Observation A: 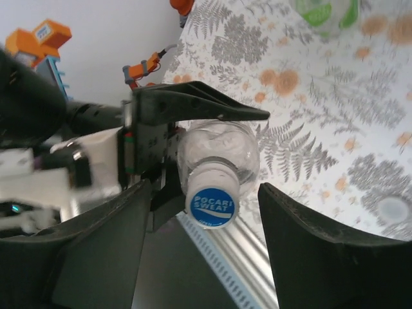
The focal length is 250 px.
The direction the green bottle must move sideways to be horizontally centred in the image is left.
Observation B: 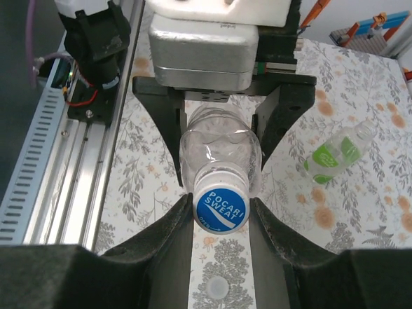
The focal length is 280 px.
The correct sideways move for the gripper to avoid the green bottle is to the left.
